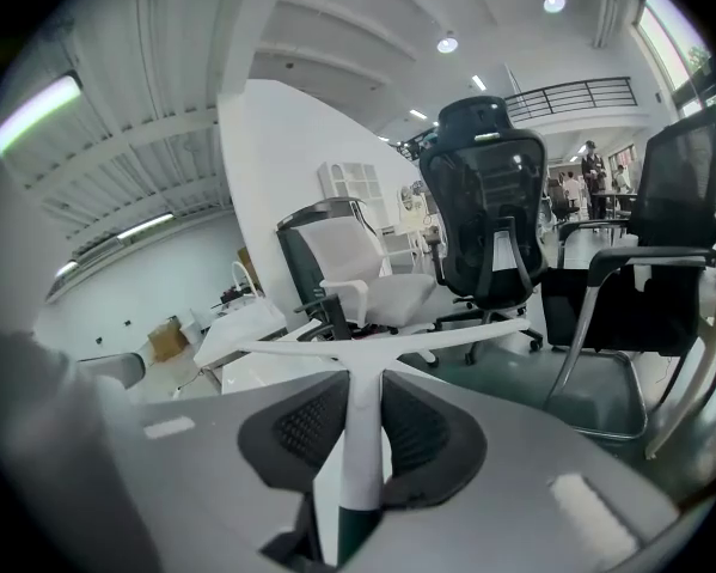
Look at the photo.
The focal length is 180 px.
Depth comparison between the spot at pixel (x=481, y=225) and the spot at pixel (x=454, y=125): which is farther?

the spot at pixel (x=481, y=225)

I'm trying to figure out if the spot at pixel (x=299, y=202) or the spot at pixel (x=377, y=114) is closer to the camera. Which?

the spot at pixel (x=299, y=202)

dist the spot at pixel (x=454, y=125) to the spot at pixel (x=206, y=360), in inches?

roughly 53.2 inches

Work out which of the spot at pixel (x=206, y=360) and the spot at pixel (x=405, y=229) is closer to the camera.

the spot at pixel (x=206, y=360)

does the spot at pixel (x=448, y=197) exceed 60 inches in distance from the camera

no

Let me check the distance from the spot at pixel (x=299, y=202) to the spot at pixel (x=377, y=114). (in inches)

roughly 187.7 inches

